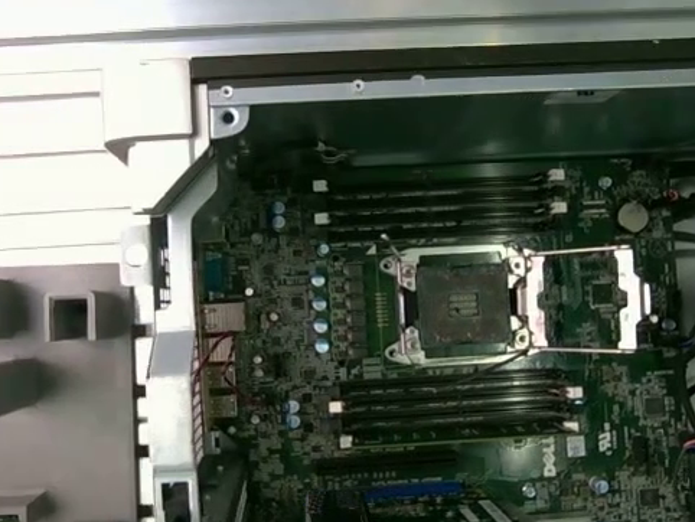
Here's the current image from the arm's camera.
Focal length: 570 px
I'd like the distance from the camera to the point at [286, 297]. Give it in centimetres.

Depth: 35.9 centimetres.

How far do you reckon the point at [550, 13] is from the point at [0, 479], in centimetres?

48.6 centimetres or so.

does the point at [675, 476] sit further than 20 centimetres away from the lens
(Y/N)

Y.

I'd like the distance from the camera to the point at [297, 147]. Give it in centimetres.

31.3 centimetres or so.

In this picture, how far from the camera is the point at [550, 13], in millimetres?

That's 417 millimetres.

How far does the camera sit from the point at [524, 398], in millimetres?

About 365 millimetres.

